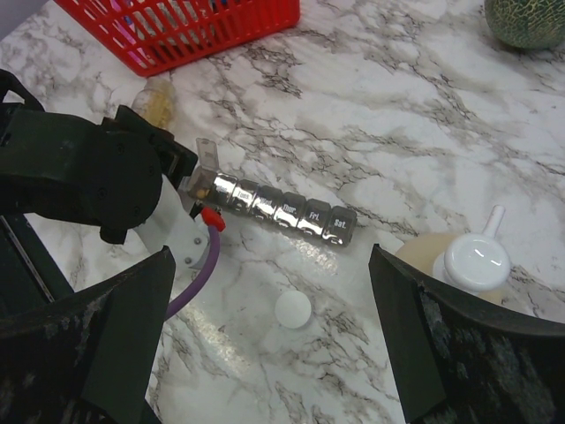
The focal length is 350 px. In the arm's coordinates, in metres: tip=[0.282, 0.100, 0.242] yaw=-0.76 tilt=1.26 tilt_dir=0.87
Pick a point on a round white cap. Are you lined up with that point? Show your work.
Round white cap: at (293, 308)
Spot straight below the gripper: (320, 314)
Gap right in the image ≈ -0.027 m
Gap up in the image ≈ 0.006 m
Image right, in the arm's axes = (cos(yaw), sin(yaw)) = (cos(-0.76), sin(-0.76)) = (0.725, -0.689)
Image up, in the arm's axes = (-sin(yaw), cos(yaw)) = (0.689, 0.725)
Move = gap right × image right + gap up × image up = -0.027 × (0.725, -0.689) + 0.006 × (0.689, 0.725) = (-0.015, 0.023) m
New position = tip + move = (0.282, 0.100) + (-0.015, 0.023) = (0.267, 0.123) m
Distance to move = √((-0.015)² + 0.023²) = 0.027 m
Lined up (within 0.02 m)? 0.027 ≥ 0.02, so no
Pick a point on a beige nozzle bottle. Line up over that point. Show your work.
Beige nozzle bottle: at (471, 261)
Spot straight below the gripper: (320, 314)
Gap right in the image ≈ 0.091 m
Gap up in the image ≈ 0.003 m
Image right, in the arm's axes = (cos(yaw), sin(yaw)) = (cos(-0.76), sin(-0.76)) = (0.725, -0.689)
Image up, in the arm's axes = (-sin(yaw), cos(yaw)) = (0.689, 0.725)
Move = gap right × image right + gap up × image up = 0.091 × (0.725, -0.689) + 0.003 × (0.689, 0.725) = (0.068, -0.061) m
New position = tip + move = (0.282, 0.100) + (0.068, -0.061) = (0.350, 0.039) m
Distance to move = √(0.068² + (-0.061)²) = 0.091 m
Lined up before the move (within 0.02 m)? 0.091 ≥ 0.02, so no
